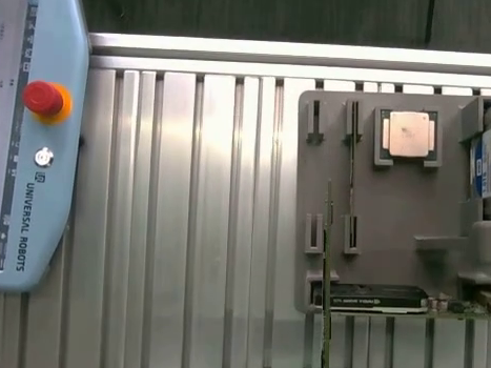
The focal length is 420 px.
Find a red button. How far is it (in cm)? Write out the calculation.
Pixel: (43, 99)
Opposite edges: (43, 81), (43, 116)
Apparent span = 116 − 81 = 35 px
Real span ≈ 2.9 cm
Depth = focal length × real span ÷ apparent span = 420 × 2.9 ÷ 35 = 34.8 cm
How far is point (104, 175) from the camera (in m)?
0.402
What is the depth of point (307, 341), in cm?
40.5
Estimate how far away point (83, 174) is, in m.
0.402
